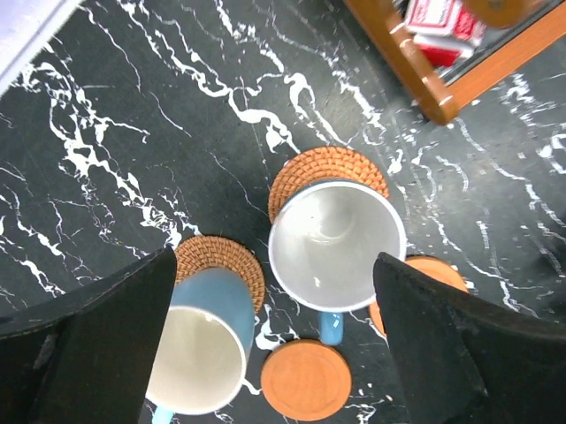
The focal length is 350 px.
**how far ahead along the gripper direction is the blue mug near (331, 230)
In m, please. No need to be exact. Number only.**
0.11

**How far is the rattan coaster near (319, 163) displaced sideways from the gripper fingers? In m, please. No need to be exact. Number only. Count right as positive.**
+0.04

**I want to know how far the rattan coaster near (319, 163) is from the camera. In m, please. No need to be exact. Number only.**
0.30

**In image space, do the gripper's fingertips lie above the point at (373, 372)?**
yes

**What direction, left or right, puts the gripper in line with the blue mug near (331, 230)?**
right

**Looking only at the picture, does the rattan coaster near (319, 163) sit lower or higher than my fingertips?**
higher

